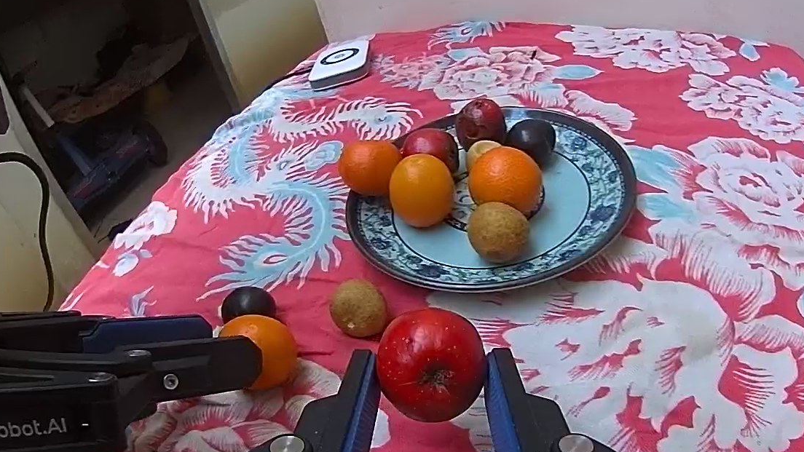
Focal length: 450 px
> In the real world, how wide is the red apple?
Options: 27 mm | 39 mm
27 mm
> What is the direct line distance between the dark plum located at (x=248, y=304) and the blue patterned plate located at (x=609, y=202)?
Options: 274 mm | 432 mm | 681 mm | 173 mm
173 mm
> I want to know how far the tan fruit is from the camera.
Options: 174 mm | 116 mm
174 mm
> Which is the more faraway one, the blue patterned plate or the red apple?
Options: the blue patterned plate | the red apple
the blue patterned plate
